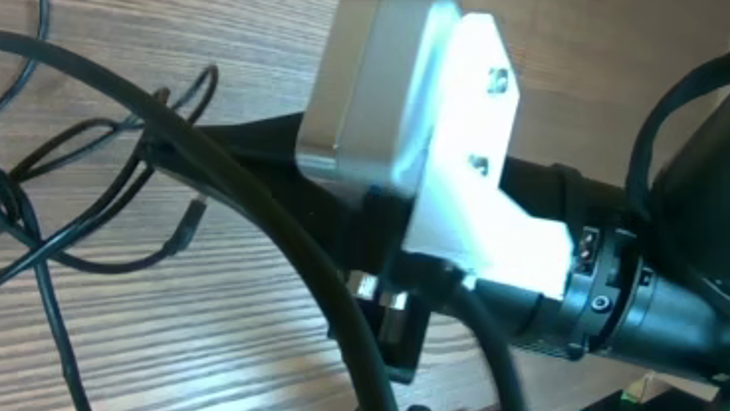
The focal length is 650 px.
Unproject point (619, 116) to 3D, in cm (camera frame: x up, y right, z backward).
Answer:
(9.9, 28.4, -70.1)

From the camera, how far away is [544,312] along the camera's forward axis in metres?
0.189

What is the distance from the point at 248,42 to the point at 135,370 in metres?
0.208

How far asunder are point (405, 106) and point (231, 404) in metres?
0.377

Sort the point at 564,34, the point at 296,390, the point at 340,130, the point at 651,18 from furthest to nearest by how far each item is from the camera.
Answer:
the point at 651,18 → the point at 564,34 → the point at 296,390 → the point at 340,130

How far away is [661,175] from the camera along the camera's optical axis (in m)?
0.181

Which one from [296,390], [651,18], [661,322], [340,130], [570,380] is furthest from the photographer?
[570,380]

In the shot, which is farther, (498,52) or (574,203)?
(574,203)

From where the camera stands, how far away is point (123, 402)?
15.53 inches

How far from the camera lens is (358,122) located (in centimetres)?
12.4

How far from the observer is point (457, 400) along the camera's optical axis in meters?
0.632

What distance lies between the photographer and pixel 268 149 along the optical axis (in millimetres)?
186

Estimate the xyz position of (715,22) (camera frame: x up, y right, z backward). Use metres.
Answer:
(0.235, 0.452, -0.802)

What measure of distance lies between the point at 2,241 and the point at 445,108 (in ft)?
0.934

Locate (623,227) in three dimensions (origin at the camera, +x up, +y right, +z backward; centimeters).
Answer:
(-0.7, 7.7, -18.8)

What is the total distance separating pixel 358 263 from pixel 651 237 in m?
0.087

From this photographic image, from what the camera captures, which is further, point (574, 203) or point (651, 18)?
point (651, 18)

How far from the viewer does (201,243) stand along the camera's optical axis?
40.1 centimetres

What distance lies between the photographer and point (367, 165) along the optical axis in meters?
0.122

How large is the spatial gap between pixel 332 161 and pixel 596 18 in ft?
1.894

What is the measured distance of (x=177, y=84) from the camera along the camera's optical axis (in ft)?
1.199

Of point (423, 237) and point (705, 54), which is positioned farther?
point (705, 54)

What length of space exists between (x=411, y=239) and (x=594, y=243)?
8.1 cm
